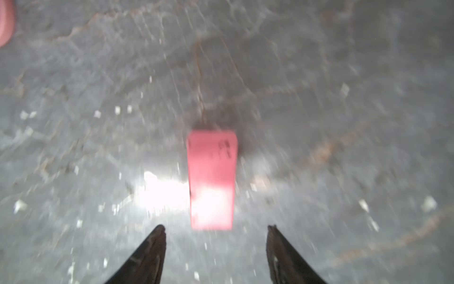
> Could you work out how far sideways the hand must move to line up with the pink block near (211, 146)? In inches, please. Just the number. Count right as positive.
-0.2
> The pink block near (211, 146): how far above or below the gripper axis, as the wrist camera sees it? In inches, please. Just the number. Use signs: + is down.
-1.8
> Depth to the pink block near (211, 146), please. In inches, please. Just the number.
3.5
